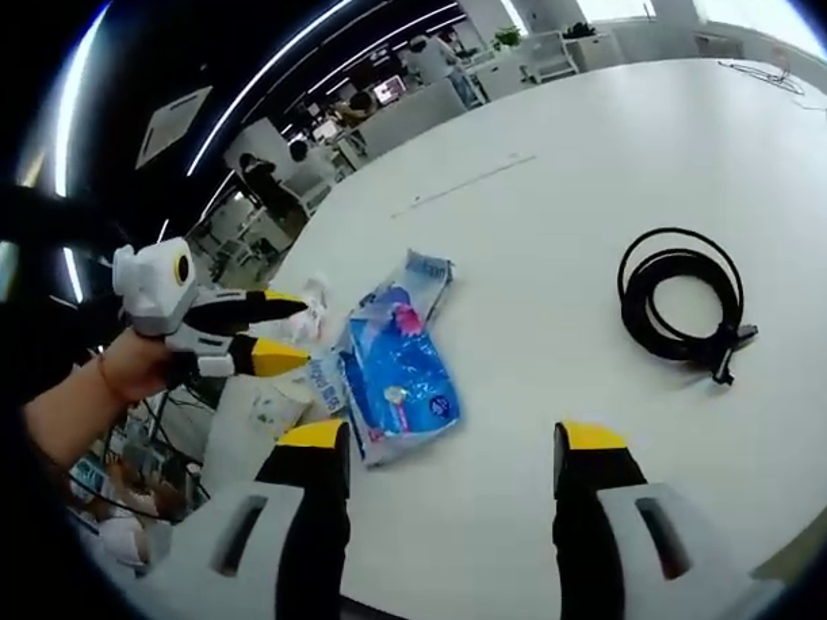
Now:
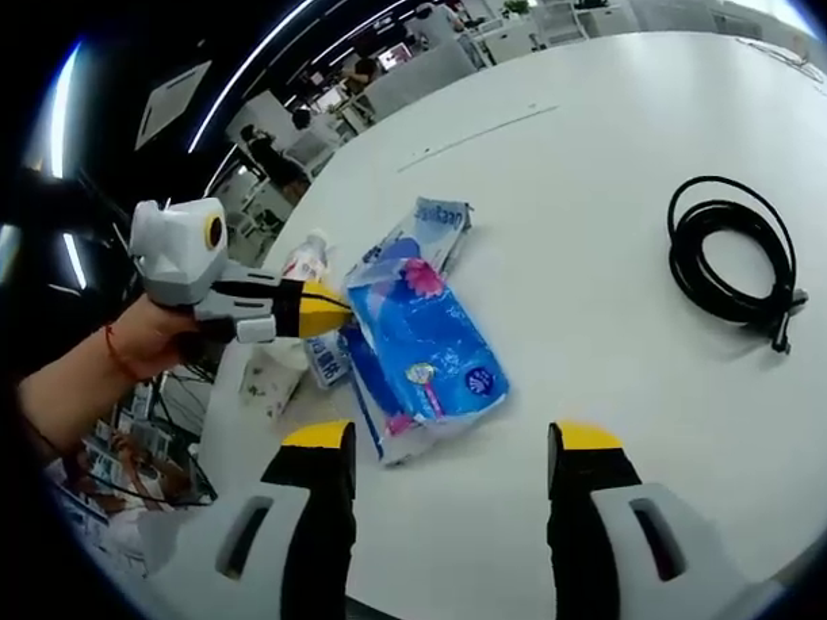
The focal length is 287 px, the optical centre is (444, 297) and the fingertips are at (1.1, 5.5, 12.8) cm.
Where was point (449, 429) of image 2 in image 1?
[413, 442]
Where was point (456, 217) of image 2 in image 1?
[440, 272]
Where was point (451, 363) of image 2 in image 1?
[421, 389]
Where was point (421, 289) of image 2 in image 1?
[406, 329]
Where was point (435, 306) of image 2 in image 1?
[415, 344]
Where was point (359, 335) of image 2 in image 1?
[354, 359]
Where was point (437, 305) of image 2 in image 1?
[417, 343]
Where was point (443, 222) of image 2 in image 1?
[429, 275]
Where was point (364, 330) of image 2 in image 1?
[357, 356]
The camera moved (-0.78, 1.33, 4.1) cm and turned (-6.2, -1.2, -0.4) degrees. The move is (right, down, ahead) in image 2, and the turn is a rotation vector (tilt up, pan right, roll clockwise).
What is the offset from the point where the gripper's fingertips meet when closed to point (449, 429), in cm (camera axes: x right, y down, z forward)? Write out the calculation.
Match in image 1: (413, 442)
Lens distortion: too large to triangulate
Depth by eye ≈ 16.4 cm
Right of the camera ≈ 0.3 cm
Down from the camera ≈ 8.2 cm
From the fingertips = (right, down, depth) − fingertips = (0.3, 8.2, 16.4) − (1.1, 5.5, 12.8) = (-0.8, 2.7, 3.6) cm
Is that point where the fingertips would close? no
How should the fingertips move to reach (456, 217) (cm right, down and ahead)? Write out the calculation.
Match in image 1: (440, 272)
Lens distortion: too large to triangulate
Depth by eye ≈ 25.0 cm
Right of the camera ≈ 1.1 cm
Down from the camera ≈ -7.2 cm
From the fingertips = (right, down, depth) − fingertips = (1.1, -7.2, 25.0) − (1.1, 5.5, 12.8) = (0.0, -12.7, 12.2) cm
Is that point where the fingertips would close? no
